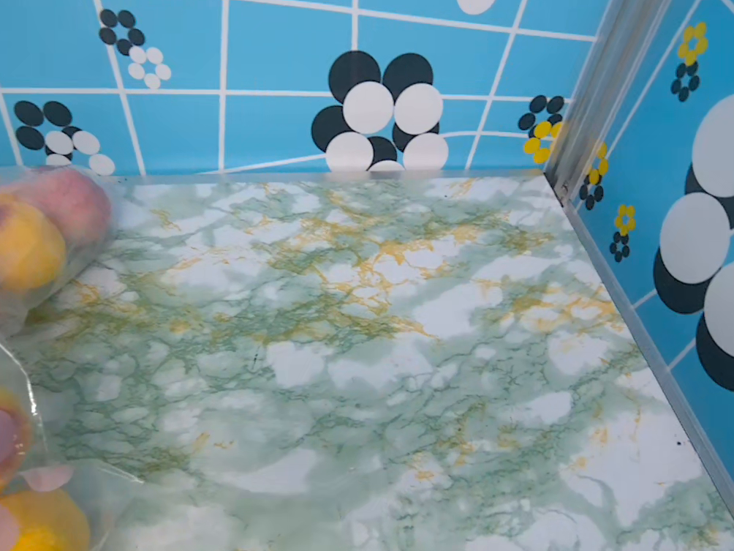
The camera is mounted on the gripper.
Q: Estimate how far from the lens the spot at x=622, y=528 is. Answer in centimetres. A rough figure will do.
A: 34
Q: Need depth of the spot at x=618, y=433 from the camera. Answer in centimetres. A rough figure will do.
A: 39
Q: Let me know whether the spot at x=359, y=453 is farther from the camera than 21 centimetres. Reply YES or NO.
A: YES
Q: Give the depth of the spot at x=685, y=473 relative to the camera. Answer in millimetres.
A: 372
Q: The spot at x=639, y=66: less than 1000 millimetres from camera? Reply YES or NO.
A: YES
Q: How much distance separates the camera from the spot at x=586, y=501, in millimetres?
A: 349
